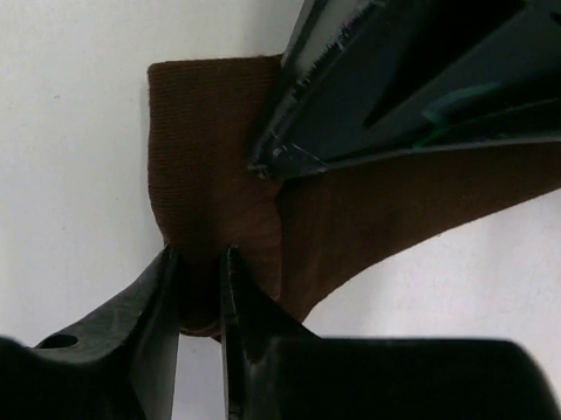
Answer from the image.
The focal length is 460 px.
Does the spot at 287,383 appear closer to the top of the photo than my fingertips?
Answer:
no
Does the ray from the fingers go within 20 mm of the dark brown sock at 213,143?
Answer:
no
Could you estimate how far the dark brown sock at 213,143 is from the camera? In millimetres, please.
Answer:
136
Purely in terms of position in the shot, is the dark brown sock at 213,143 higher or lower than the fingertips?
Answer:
higher
